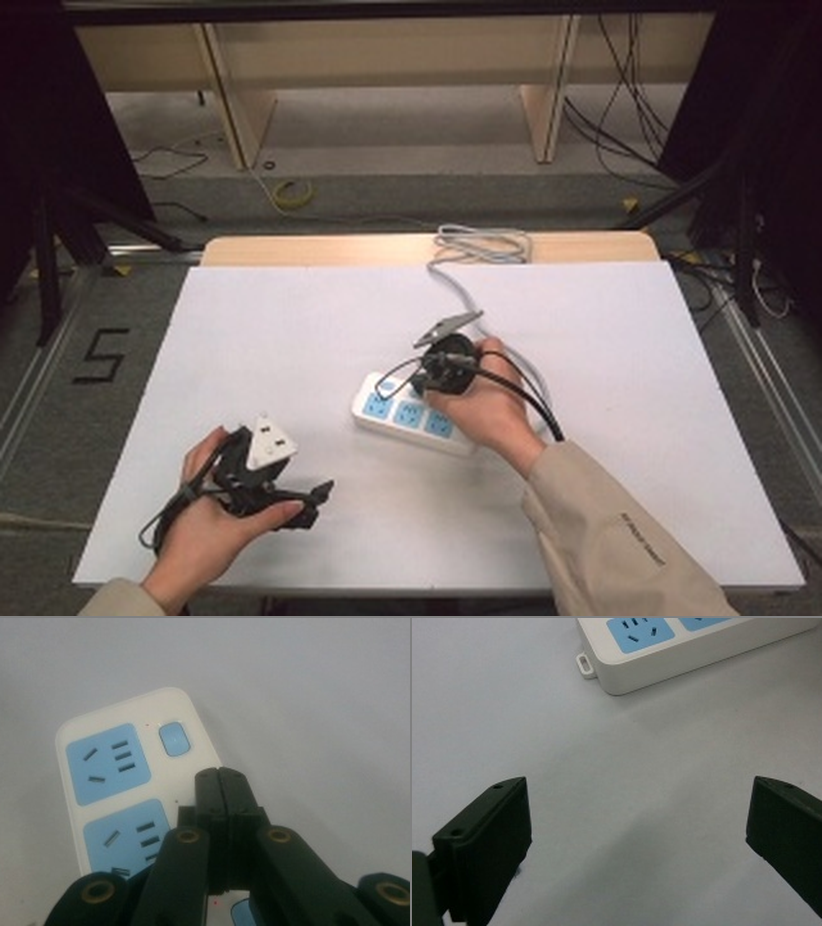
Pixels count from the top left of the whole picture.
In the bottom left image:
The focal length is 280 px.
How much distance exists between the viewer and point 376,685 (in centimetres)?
18.1

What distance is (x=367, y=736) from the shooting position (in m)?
0.166

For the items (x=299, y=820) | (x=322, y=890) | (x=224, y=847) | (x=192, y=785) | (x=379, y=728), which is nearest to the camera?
(x=322, y=890)

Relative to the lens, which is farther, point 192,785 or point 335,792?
point 335,792

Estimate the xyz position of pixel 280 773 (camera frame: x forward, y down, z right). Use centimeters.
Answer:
(15.7, 0.1, 4.1)

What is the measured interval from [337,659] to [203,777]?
14.9cm

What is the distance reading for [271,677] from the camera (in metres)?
0.184

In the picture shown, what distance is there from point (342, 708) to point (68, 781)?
0.161 meters

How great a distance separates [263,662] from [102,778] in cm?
13.3

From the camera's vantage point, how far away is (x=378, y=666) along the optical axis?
0.188 meters

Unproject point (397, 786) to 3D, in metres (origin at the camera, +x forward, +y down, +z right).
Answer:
(0.154, 0.008, 0.104)

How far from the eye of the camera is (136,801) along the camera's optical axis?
0.119m

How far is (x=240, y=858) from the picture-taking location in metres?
0.080

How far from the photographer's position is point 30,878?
13.4 centimetres

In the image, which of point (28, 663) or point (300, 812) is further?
point (28, 663)

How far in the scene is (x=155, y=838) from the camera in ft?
0.370

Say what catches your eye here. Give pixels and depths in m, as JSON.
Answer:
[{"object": "blue button", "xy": [173, 739], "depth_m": 0.133}]

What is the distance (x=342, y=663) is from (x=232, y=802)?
0.517ft
